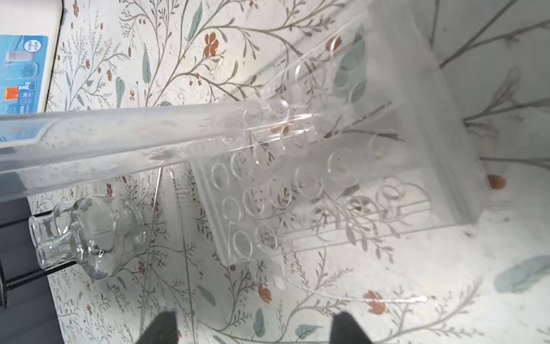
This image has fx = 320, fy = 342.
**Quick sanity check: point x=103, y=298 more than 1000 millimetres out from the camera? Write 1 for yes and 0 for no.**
0

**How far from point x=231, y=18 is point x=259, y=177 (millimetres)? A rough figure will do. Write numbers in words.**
ninety-six millimetres

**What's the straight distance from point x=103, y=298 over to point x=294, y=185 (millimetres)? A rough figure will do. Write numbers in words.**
four hundred two millimetres

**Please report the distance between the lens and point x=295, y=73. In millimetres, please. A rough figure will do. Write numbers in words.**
one hundred seventy-one millimetres

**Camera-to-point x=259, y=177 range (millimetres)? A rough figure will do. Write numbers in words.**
two hundred four millimetres

